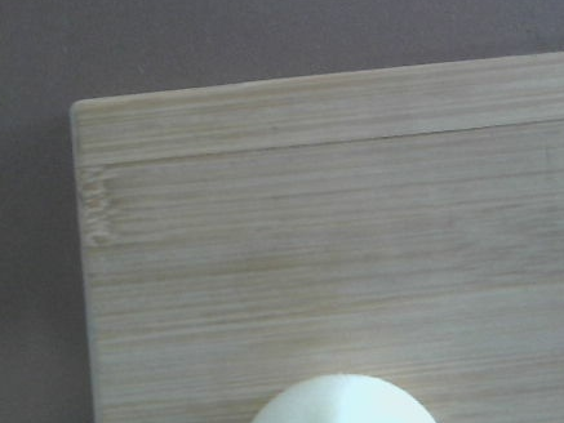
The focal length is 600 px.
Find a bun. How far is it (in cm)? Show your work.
Position in the image: (345, 414)
Edges: (260, 410), (427, 410)
Apparent size = 427 - 260 = 167 px
Physical size ≈ 4.3 cm
Distance from the camera = focal length × physical size / apparent size = 600 × 4.3 / 167 = 15.4 cm
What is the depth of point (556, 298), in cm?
17.0
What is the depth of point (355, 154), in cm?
17.1
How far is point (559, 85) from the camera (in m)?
0.172
